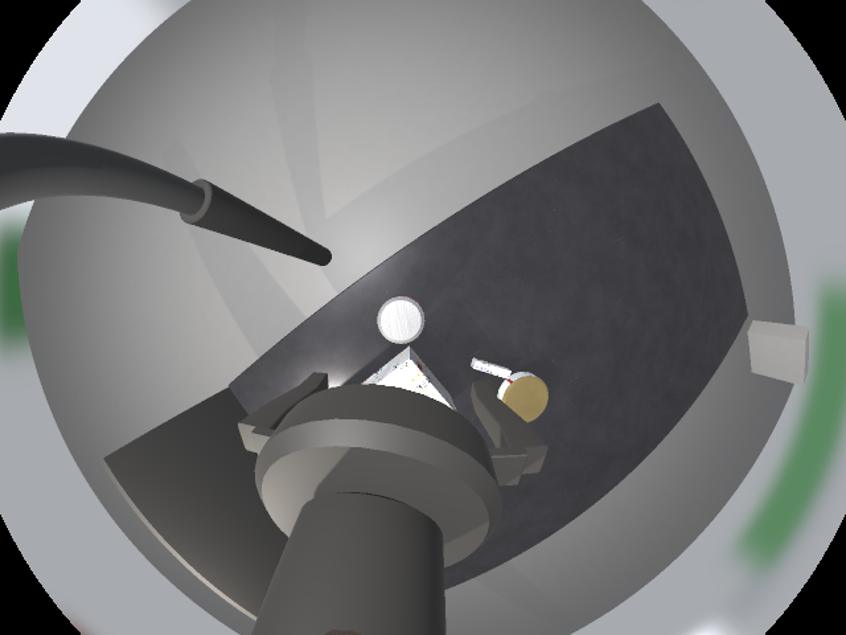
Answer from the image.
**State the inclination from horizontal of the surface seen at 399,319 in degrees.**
0

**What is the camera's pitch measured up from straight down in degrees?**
5

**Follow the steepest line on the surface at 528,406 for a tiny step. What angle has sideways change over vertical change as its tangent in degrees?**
90

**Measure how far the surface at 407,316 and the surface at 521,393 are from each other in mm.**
245

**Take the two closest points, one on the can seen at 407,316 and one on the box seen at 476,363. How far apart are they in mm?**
108

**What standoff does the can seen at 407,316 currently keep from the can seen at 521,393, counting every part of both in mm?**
176

